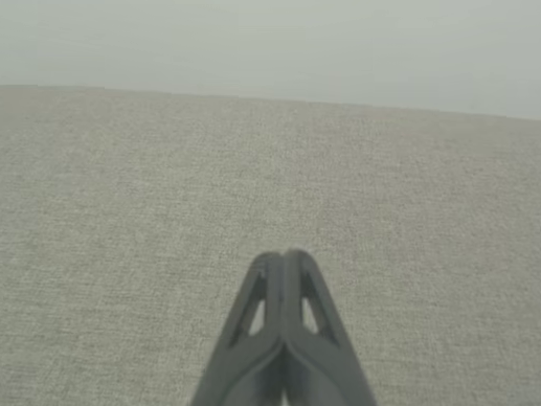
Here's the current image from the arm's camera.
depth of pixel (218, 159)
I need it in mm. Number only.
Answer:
369
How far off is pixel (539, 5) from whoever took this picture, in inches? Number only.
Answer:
24.0
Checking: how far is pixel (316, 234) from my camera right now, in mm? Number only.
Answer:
294
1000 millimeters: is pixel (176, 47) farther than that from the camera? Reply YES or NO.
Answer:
NO
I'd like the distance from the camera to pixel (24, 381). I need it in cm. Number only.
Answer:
21.4
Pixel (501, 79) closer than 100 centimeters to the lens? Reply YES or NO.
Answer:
YES
